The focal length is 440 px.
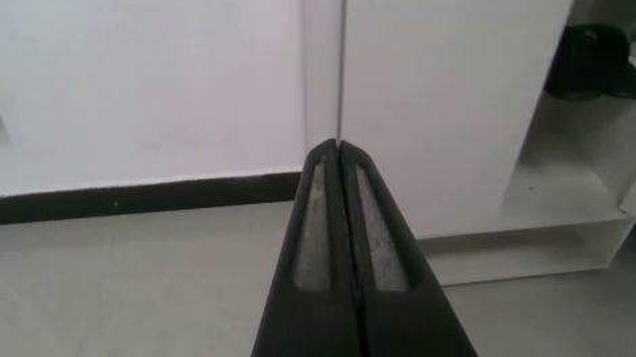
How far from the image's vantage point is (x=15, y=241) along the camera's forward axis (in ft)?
2.951

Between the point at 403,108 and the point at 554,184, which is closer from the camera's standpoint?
the point at 403,108

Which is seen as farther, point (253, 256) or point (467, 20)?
point (253, 256)

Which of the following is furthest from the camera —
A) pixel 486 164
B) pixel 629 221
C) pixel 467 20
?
pixel 629 221

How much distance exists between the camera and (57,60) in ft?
2.494

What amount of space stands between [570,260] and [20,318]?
3.545 ft

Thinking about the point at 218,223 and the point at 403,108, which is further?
the point at 218,223

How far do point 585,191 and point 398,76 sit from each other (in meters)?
0.539

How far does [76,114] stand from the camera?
82.2 centimetres

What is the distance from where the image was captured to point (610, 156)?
2.749 ft

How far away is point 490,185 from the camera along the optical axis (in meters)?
0.709

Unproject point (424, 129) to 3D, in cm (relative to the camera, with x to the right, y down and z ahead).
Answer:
(14.5, -6.9, 61.7)

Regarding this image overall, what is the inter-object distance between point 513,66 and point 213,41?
0.501 m

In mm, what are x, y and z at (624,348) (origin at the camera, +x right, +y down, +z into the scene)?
(544, 303, 800)

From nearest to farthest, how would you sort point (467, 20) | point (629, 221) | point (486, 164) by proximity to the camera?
point (467, 20) < point (486, 164) < point (629, 221)

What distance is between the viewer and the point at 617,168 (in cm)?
82.7

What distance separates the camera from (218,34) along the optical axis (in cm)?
78.1

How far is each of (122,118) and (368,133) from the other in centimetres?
51.3

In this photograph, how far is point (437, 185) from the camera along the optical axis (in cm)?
68.7

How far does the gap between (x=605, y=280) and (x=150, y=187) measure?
0.957m

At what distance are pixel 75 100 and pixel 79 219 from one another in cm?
28.3

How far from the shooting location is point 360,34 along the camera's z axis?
0.517m

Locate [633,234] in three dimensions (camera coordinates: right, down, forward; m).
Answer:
(0.681, 0.121, 0.971)
